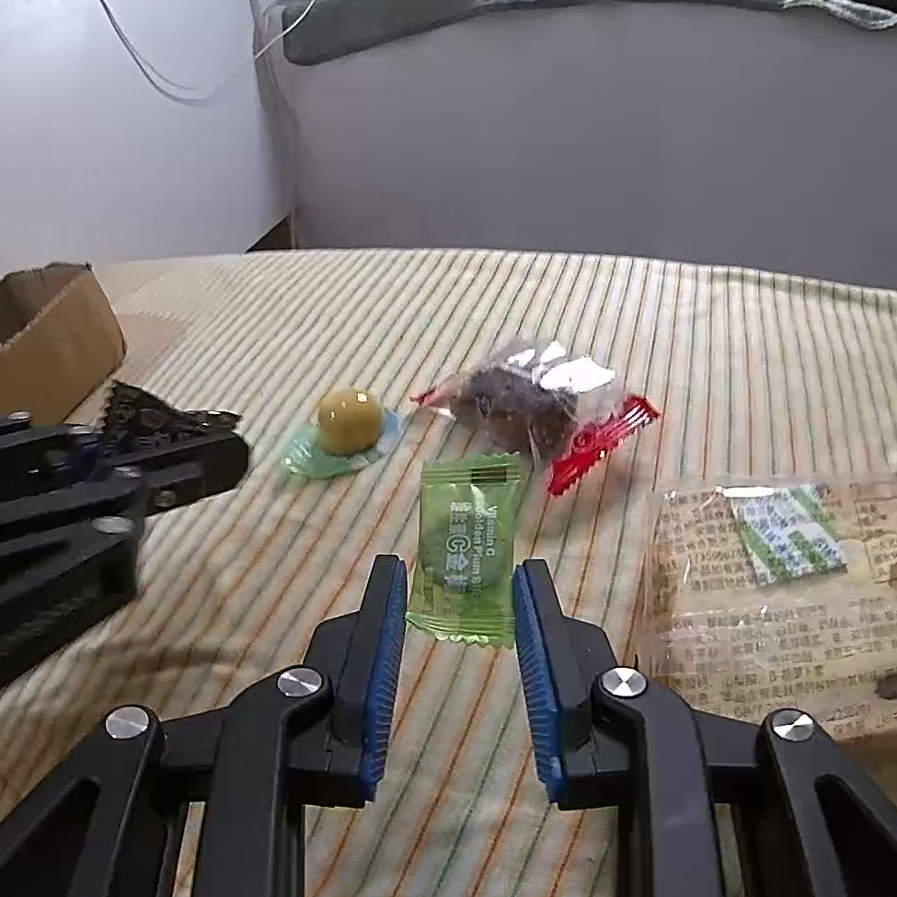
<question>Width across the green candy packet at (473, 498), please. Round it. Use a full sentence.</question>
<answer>The breadth of the green candy packet at (473, 498) is about 2 centimeters.</answer>
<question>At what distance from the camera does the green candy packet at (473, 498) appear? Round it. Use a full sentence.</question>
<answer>In this image, the depth of the green candy packet at (473, 498) is roughly 13 centimeters.</answer>
